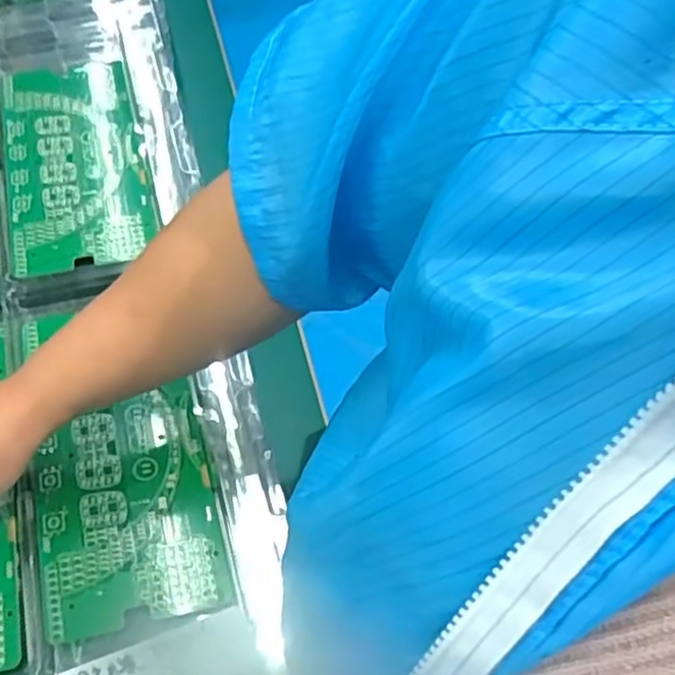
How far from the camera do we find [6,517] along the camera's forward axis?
0.422 m

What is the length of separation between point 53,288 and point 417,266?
0.378 m

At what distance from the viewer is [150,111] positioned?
606mm

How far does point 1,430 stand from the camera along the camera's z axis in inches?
13.89

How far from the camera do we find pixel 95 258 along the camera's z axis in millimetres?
531

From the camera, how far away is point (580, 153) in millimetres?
198

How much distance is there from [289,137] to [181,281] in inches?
3.63

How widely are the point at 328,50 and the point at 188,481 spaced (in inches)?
10.83

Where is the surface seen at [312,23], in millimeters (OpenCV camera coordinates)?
(-15, -138, 324)

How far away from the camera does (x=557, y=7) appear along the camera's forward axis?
220mm

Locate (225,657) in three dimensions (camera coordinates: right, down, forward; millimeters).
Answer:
(-63, 174, 356)

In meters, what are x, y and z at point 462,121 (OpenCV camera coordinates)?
(0.041, -0.075, 0.262)

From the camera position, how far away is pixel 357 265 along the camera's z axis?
0.361 meters

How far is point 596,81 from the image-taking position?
0.195 m

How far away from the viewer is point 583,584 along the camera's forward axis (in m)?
0.195
